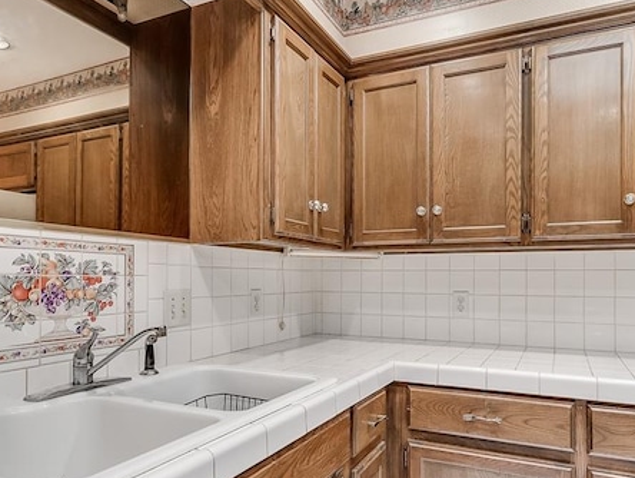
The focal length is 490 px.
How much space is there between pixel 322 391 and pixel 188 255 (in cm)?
72

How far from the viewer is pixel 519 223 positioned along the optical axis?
1790 millimetres

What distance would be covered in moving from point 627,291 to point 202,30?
6.06 ft

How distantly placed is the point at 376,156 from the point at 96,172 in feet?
3.60

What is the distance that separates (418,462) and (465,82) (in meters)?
1.42

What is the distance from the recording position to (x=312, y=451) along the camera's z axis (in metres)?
1.16

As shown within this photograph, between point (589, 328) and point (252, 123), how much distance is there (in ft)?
5.01

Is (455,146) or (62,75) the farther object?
(455,146)

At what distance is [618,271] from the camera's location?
6.19 feet

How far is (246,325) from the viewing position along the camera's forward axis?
6.45 feet

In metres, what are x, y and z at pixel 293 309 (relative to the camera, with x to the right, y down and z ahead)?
(-0.11, 0.33, 2.31)

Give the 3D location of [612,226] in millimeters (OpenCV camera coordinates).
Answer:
(1021, -42, 1650)

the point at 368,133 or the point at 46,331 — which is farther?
the point at 368,133

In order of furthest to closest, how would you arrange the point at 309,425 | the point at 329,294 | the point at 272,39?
the point at 329,294
the point at 272,39
the point at 309,425

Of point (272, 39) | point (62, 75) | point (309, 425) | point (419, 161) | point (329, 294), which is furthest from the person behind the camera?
point (329, 294)

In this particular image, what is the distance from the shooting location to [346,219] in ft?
6.97

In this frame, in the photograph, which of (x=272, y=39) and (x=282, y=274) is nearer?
(x=272, y=39)

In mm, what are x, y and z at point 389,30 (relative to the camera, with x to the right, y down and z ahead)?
(313, -890, 2130)

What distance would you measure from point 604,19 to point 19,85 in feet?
6.01

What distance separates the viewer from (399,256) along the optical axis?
2.31 m

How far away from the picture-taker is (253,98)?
1605 mm

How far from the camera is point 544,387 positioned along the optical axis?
4.77 feet

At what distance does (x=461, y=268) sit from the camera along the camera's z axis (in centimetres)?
216
